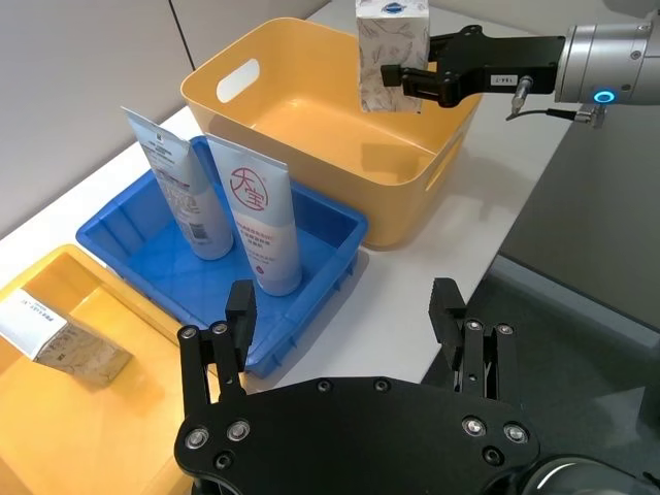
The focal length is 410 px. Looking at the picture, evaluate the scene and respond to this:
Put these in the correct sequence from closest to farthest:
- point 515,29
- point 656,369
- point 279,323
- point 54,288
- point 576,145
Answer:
1. point 279,323
2. point 54,288
3. point 515,29
4. point 576,145
5. point 656,369

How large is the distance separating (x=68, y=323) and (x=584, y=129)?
942 millimetres

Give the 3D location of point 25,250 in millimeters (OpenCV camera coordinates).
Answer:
(-364, 2, 480)

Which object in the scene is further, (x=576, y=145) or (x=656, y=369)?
(x=656, y=369)

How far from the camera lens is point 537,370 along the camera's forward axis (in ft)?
3.793

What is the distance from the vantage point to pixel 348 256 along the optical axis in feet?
1.221

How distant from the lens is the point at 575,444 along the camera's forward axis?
104.2cm

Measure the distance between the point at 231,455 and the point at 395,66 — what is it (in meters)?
0.343

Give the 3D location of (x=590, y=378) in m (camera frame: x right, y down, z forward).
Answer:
(0.743, 0.371, 1.140)

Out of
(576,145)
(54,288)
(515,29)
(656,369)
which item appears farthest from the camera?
(656,369)

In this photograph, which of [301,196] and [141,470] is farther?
[301,196]

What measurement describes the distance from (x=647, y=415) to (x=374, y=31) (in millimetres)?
1275

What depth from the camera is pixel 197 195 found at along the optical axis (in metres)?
0.365

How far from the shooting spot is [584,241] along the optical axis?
105.2 cm

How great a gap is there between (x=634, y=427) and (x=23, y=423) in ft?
4.373

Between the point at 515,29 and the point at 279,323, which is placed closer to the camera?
the point at 279,323

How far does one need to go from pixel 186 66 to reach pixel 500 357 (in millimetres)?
601

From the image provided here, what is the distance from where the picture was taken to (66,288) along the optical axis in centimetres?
41.0

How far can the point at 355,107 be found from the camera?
1.752 feet

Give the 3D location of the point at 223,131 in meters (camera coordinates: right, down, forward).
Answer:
(-0.113, -0.125, 0.433)

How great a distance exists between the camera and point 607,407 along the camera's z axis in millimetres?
1093

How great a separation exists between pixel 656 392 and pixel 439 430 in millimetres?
1390

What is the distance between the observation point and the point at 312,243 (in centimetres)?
46.1
